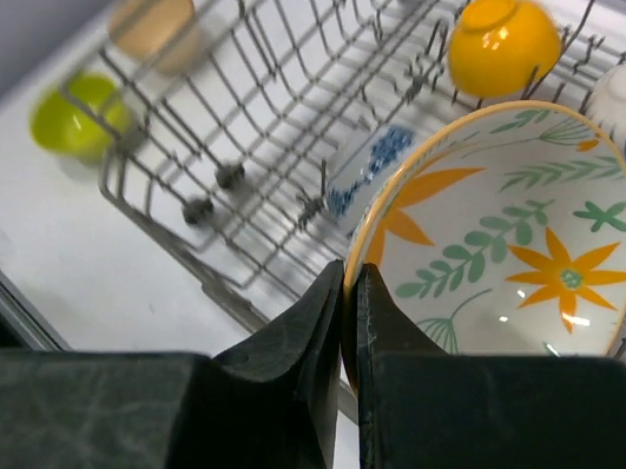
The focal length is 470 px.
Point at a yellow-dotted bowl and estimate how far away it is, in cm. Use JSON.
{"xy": [505, 35], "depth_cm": 41.1}
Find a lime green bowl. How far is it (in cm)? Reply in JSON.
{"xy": [61, 129], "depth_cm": 57.3}
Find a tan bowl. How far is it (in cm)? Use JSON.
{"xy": [159, 22], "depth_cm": 61.6}
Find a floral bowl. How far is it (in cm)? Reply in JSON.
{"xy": [499, 236], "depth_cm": 19.4}
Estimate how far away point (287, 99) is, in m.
0.568
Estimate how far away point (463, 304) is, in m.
0.192
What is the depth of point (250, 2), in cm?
64.3
